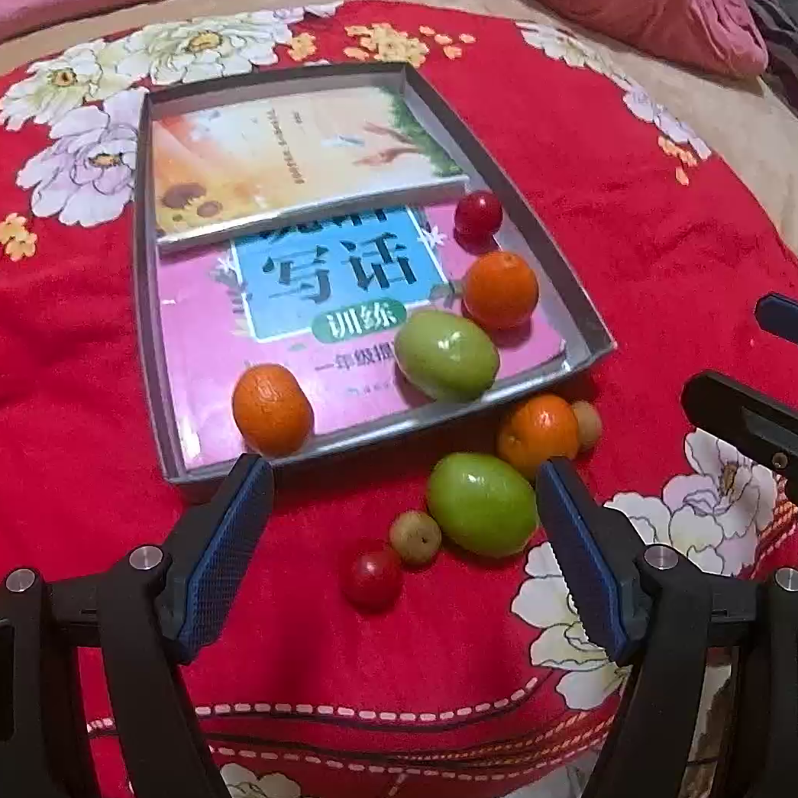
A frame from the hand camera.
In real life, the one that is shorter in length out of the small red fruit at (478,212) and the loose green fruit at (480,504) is the small red fruit.
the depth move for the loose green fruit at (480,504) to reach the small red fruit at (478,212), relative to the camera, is farther
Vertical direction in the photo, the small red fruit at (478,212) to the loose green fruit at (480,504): down.
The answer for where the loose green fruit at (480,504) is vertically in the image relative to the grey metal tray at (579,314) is down.
